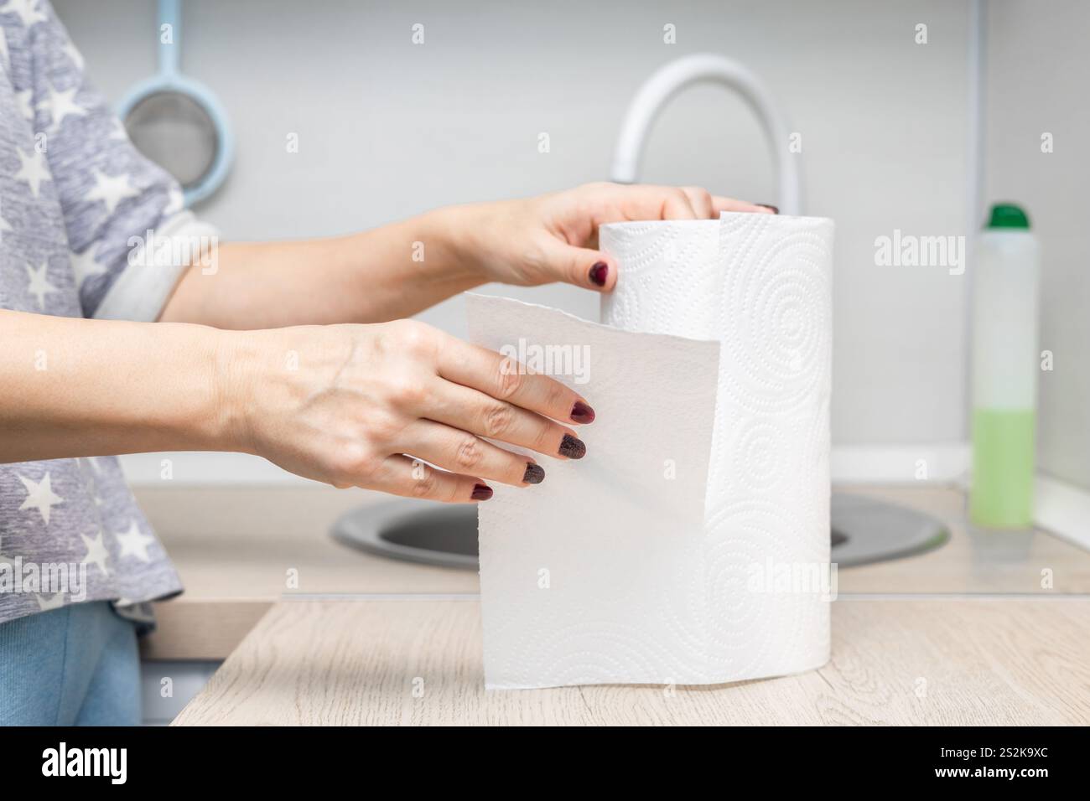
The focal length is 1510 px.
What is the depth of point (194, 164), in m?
1.174
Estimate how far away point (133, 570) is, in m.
0.830
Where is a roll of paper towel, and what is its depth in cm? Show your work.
Position in the image: (672, 456)
Opposite edges: (614, 681), (748, 214)
Size in the image = sqrt((748 - 614)**2 + (681 - 214)**2) = 486 px
Actual size ~ 23.4 cm
Distance from the camera = focal length * actual size / size in the image = 1510 * 23.4 / 486 = 72.7 cm
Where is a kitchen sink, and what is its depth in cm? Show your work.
Position in the image: (459, 532)
Opposite edges: (333, 532), (947, 532)
Size in the image = 947 - 333 = 614 px
Actual size ~ 44.2 cm
Distance from the camera = focal length * actual size / size in the image = 1510 * 44.2 / 614 = 108.7 cm
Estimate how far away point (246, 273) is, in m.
0.927
